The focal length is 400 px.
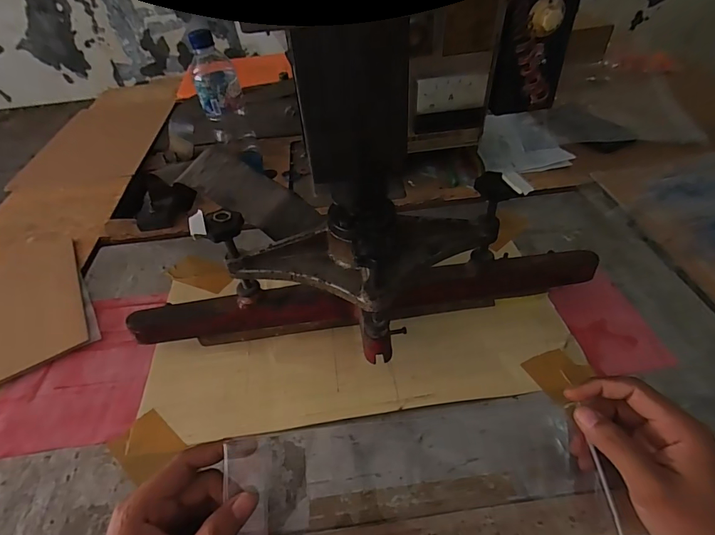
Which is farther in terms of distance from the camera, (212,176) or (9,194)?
(9,194)

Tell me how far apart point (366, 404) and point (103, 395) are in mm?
273

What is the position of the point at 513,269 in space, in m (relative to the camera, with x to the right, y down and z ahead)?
(0.170, 0.002, 0.433)

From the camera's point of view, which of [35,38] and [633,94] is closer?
[633,94]

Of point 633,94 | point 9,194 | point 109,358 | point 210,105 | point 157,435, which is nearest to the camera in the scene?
point 157,435

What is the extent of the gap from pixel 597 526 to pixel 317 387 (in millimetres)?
254

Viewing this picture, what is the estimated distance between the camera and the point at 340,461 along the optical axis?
0.349 m

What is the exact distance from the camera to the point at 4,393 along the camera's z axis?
42.3 cm

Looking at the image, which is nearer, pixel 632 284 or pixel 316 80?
pixel 316 80

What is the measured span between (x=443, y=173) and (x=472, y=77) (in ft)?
0.556

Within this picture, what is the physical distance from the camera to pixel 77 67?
1.537 metres

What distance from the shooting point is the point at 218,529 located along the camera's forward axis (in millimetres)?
260

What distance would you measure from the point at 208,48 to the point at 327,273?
436 mm

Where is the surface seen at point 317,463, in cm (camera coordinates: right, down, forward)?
(-3.5, 17.2, 34.9)

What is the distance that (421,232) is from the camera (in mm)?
363

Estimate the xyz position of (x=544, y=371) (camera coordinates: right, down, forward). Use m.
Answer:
(0.185, 0.103, 0.394)

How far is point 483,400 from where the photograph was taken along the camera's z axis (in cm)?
38.0

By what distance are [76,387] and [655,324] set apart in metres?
0.620

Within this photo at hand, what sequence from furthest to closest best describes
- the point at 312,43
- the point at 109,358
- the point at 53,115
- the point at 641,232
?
the point at 53,115
the point at 641,232
the point at 109,358
the point at 312,43

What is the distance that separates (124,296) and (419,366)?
0.384 meters

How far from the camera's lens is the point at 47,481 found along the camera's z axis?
1.156 ft

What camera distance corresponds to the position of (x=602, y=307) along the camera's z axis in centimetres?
44.2

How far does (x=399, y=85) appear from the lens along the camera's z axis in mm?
255
